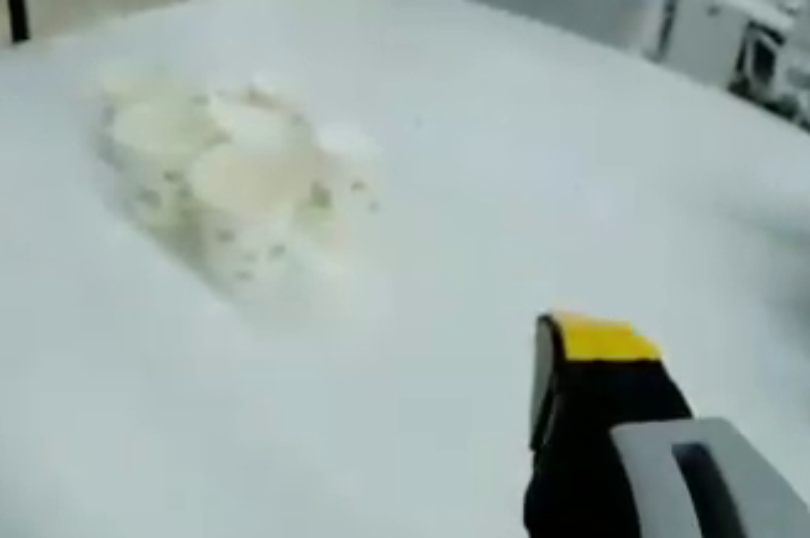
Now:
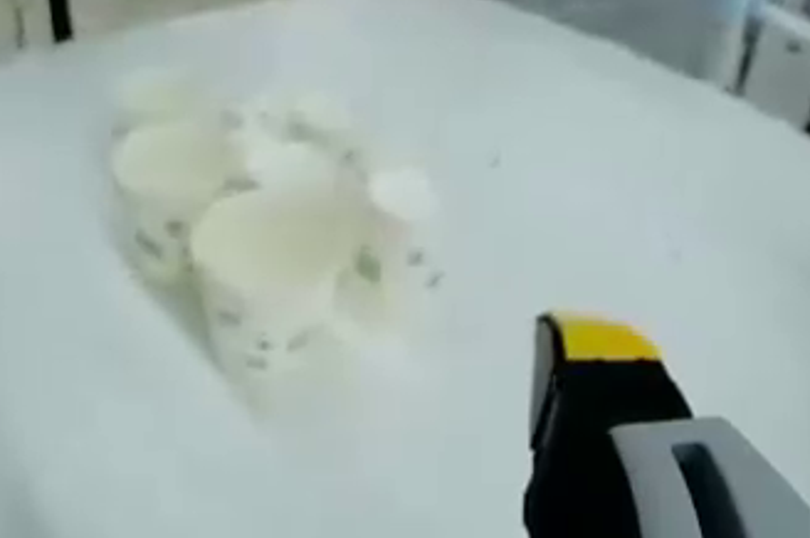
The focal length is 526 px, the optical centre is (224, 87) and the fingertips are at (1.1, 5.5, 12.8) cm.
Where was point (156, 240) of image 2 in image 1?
[155, 190]
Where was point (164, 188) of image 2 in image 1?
[157, 149]
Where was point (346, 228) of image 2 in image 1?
[301, 167]
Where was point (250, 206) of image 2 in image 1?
[228, 153]
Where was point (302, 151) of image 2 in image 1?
[260, 114]
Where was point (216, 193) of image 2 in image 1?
[200, 148]
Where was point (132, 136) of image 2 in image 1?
[120, 114]
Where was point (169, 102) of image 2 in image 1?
[141, 87]
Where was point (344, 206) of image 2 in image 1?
[298, 152]
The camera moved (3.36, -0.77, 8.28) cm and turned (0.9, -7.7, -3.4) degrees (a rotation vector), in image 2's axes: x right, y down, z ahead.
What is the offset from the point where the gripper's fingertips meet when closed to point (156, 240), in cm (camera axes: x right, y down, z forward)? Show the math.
In image 1: (155, 190)
Lens distortion: small
Corrected for the turn = (155, 190) rotated by (-0.9, 7.7, 3.4) degrees = (220, 195)
Disparity in x = 220 − 156 = 64 px
Pixels from centre = 220 − 224 = -4 px
Depth = (focal length × move right − pixels from centre × move ahead) ÷ disparity = (526 × 3.36 − (-4) × 8.28) ÷ 64 = (1767.36 − (-33.12)) ÷ 64 = 1800.48 ÷ 64 = 28.1 cm
Right of the camera ≈ -3.8 cm
Down from the camera ≈ 8.5 cm
Offset = (right, down, depth) − fingertips = (-3.8, 8.5, 28.1) − (1.1, 5.5, 12.8) = (-4.9, 3.0, 15.3) cm
Between the fingers? no
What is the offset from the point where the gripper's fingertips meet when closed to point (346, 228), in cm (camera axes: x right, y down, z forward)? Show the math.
In image 1: (301, 167)
Lens distortion: too large to triangulate
Depth ≈ 25.6 cm
Right of the camera ≈ 6.2 cm
Down from the camera ≈ 7.2 cm
Offset = (right, down, depth) − fingertips = (6.2, 7.2, 25.6) − (1.1, 5.5, 12.8) = (5.1, 1.7, 12.8) cm
Between the fingers? no
